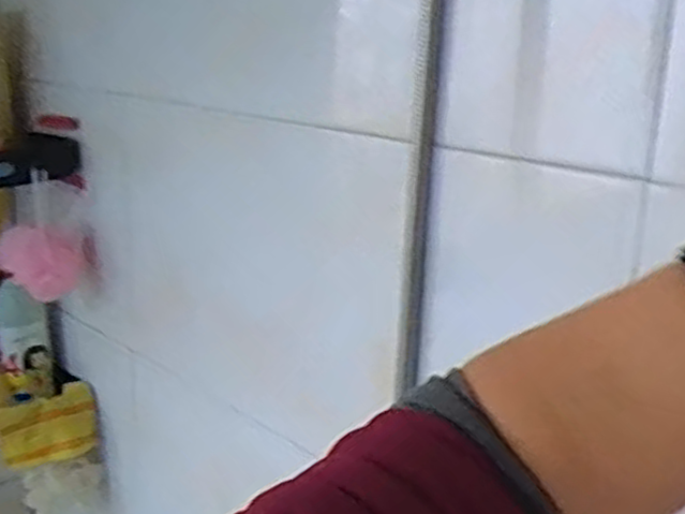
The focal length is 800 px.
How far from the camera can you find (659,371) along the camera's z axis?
29.8cm

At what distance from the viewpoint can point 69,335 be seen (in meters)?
1.03

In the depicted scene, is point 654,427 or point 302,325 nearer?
point 654,427

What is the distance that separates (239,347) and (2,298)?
12.09 inches

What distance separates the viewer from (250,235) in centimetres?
100.5

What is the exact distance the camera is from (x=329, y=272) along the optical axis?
3.440 ft

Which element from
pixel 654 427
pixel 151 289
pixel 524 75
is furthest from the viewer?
pixel 151 289

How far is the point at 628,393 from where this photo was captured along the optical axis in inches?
11.83

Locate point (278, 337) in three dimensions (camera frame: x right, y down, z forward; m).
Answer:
(-0.085, 0.107, 1.068)

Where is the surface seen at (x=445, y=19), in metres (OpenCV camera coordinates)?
(0.072, -0.165, 0.554)

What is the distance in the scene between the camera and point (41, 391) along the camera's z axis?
1.06 m

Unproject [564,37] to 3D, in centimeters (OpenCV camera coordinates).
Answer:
(14.5, -14.3, 51.6)

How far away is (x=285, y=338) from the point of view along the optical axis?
1070mm

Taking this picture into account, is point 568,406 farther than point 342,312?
No

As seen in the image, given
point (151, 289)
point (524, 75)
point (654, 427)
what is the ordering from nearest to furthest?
point (654, 427) < point (524, 75) < point (151, 289)

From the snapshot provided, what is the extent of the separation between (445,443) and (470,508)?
26 mm

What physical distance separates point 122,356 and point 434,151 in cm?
61.4

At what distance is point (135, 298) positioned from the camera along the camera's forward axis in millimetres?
1039

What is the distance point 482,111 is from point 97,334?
0.66 m

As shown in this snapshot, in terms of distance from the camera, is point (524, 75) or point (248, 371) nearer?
point (524, 75)

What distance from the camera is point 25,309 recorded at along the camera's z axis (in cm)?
103.6

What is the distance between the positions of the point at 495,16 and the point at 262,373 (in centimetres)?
66.0

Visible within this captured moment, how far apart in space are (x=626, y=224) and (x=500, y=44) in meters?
0.15
